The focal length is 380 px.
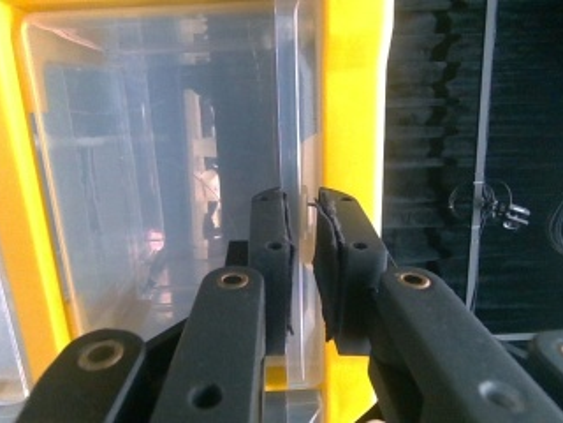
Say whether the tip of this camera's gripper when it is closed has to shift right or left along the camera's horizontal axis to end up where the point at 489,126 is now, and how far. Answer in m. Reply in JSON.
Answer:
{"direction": "right", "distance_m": 1.023}

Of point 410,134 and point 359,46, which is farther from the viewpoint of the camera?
point 410,134

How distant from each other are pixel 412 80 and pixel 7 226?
2016 millimetres

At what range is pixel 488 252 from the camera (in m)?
2.045

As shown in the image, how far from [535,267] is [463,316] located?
2429 mm

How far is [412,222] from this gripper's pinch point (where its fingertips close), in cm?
196.7

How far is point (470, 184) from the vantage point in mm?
1941

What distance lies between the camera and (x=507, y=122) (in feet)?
6.283

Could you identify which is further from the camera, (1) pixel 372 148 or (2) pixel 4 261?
(2) pixel 4 261

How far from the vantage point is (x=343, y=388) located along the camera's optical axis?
0.101 m

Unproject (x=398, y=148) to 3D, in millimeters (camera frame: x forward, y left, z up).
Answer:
(1911, -578, 309)

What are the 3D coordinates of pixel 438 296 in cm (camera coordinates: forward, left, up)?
(7.0, -2.9, -1.6)

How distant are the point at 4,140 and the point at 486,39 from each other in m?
2.189

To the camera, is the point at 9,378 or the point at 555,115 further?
the point at 555,115

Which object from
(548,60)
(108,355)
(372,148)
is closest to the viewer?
(108,355)

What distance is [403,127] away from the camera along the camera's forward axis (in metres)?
1.897

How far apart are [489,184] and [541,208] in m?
0.254

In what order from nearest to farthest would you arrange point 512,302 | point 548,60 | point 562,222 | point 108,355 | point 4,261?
point 108,355
point 4,261
point 562,222
point 548,60
point 512,302

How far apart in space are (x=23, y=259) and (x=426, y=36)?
2.106 meters

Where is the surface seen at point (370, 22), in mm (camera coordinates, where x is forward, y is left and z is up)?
(100, -23, 49)

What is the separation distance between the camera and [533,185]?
195.9cm

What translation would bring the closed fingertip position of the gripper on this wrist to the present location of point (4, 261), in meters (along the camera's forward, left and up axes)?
(0.007, 0.094, -0.008)

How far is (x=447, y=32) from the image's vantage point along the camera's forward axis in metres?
1.866

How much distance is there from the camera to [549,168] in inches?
76.93

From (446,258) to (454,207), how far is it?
0.881 feet

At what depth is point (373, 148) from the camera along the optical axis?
98mm

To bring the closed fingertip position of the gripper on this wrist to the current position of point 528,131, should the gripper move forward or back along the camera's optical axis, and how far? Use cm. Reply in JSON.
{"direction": "forward", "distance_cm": 181.5}
